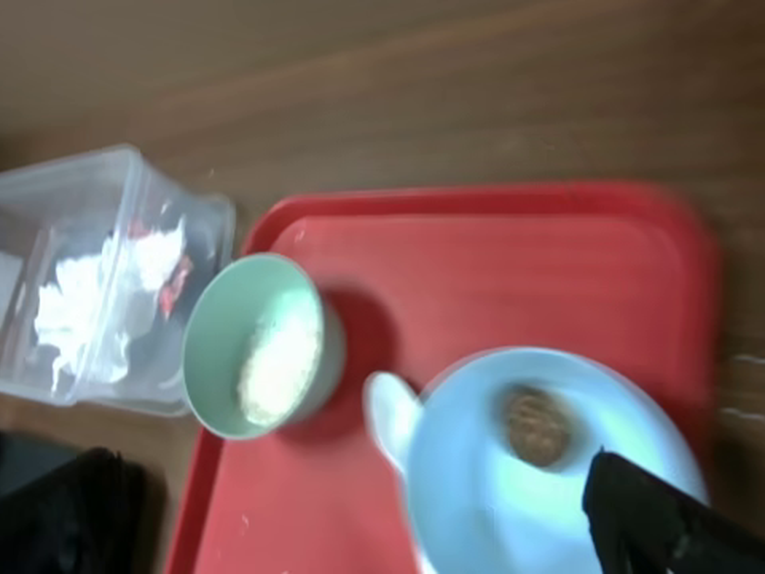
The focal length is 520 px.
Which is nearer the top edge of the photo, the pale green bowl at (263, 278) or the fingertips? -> the pale green bowl at (263, 278)
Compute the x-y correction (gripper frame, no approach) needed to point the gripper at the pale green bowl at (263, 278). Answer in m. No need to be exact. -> left: 0.06 meters; down: 0.07 meters
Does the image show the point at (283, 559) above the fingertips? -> no
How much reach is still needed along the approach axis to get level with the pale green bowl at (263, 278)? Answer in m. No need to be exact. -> 0.26 meters
